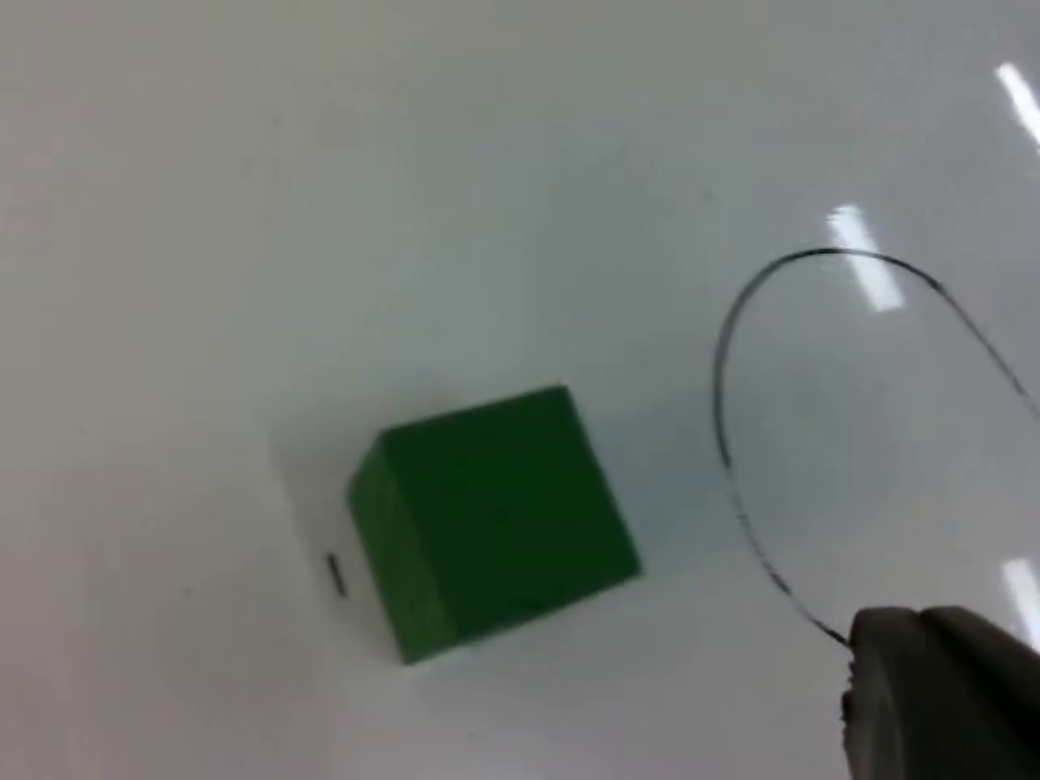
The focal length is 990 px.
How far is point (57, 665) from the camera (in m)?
0.230
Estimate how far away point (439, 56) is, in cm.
33.7
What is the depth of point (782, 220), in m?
0.360
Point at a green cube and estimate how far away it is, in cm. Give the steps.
Pixel: (486, 520)
Edge pixels: (448, 414), (525, 621)
Span in pixels = sqrt((525 - 448)^2 + (621 - 414)^2) = 221 px
True span ≈ 4.9 cm
Depth = focal length * true span / span in pixels = 990 * 4.9 / 221 = 22.0 cm
